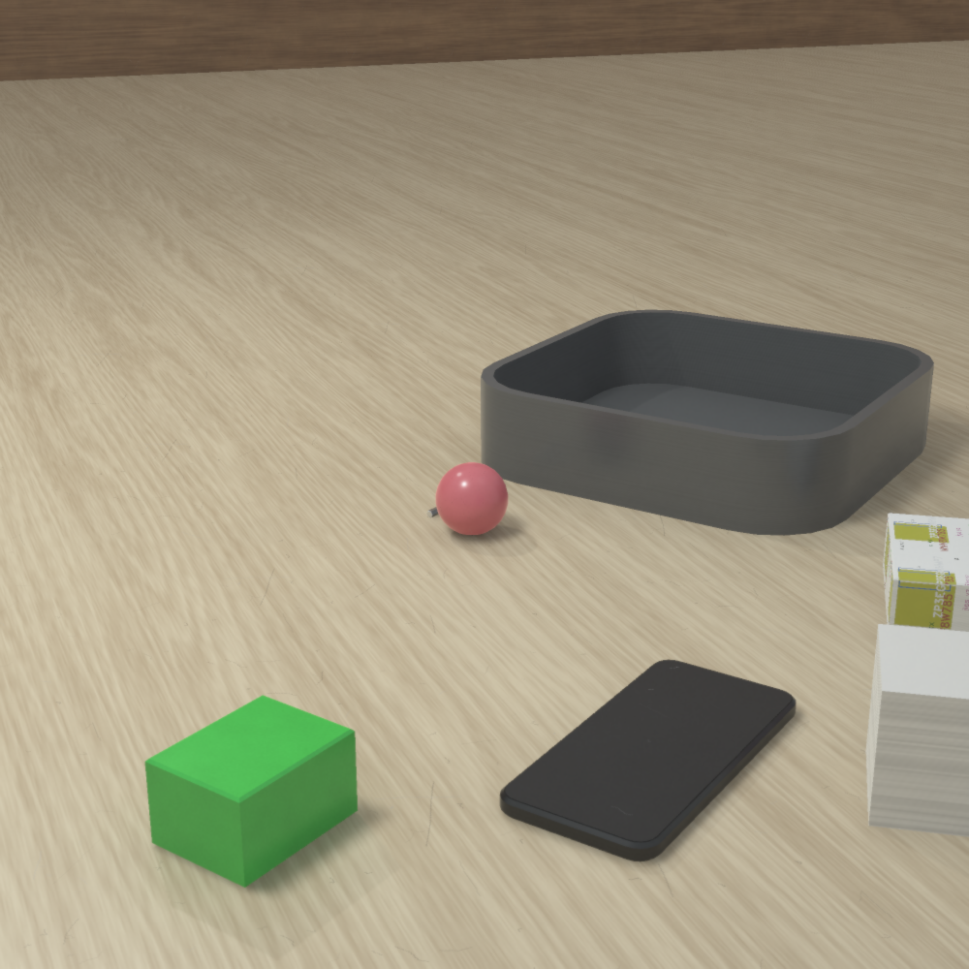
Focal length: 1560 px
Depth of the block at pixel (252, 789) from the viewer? About 54.4 centimetres
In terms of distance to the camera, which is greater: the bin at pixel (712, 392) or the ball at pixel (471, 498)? The bin
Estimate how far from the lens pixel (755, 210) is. About 174.2 centimetres
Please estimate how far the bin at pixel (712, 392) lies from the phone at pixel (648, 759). About 51.3 centimetres
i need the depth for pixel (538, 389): About 101.6 centimetres
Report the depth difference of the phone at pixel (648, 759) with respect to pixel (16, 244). About -95.6 centimetres
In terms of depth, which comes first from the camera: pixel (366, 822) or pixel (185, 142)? Pixel (366, 822)
